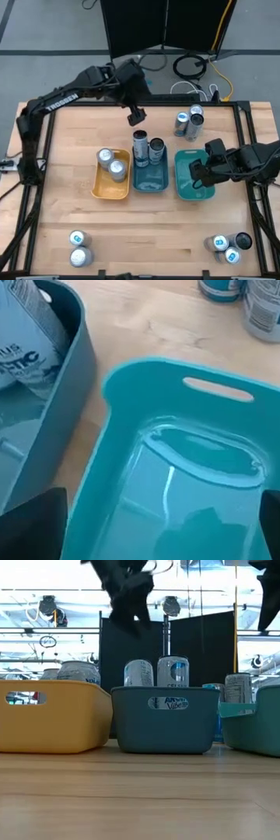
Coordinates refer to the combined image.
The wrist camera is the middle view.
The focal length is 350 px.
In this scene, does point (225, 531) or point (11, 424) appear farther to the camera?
point (11, 424)

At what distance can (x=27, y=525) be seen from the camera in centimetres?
7.4

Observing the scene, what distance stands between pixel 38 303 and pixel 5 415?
0.14 m

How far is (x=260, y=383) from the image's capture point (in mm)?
210

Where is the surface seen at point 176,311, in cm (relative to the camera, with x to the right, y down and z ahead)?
(3.3, -9.9, 32.6)

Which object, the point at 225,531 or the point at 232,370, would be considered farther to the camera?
the point at 232,370

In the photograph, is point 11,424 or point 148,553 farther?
point 11,424

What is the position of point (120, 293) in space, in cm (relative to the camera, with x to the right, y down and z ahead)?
(-1.9, -12.2, 34.3)

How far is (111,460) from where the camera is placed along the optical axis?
0.881ft

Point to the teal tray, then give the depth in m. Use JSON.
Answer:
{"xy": [202, 502], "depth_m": 0.271}

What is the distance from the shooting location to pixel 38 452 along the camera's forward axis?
0.24 meters

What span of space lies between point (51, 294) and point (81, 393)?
78mm

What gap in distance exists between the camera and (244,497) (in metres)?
0.27

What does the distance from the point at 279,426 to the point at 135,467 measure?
0.12m

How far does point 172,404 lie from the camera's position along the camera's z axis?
0.898ft

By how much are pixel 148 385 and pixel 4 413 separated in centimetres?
15.3

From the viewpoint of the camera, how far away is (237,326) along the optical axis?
12.23 inches

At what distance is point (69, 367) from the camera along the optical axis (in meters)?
0.25
